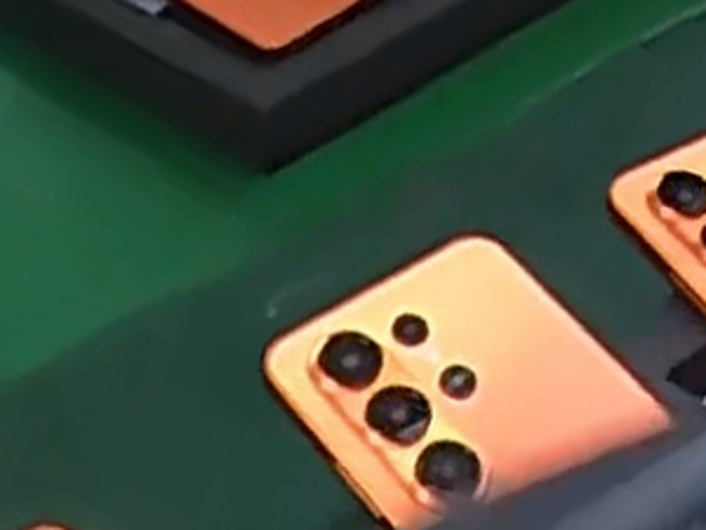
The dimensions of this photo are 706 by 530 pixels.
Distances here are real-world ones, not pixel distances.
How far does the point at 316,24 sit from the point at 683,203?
0.836 ft

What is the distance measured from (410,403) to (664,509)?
15.3 centimetres

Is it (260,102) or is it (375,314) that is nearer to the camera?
(375,314)

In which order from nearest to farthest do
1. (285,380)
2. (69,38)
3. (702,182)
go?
1. (285,380)
2. (702,182)
3. (69,38)

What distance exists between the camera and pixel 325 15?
2.265 feet

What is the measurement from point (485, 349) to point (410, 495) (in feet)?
0.159

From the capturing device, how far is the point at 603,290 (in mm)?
613

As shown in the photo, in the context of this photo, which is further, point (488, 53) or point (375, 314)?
point (488, 53)

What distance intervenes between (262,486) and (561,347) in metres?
0.111

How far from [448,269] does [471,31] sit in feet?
0.798

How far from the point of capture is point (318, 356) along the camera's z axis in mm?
425

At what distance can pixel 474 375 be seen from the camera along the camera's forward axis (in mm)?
428

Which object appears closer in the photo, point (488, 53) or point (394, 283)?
point (394, 283)

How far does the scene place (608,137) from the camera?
636 millimetres

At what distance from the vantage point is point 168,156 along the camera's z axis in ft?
2.278

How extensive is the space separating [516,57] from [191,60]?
0.128 metres

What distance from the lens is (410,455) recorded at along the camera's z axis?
40.8cm

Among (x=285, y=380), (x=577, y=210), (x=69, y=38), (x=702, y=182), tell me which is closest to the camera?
(x=285, y=380)

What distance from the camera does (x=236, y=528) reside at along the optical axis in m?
0.484

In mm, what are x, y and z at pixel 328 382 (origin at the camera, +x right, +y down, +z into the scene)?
(-6, 30, 422)

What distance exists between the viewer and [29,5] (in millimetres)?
707

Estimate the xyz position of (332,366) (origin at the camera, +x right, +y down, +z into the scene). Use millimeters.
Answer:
(-5, 26, 425)

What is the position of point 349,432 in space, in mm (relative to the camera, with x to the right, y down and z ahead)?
(-1, 41, 414)
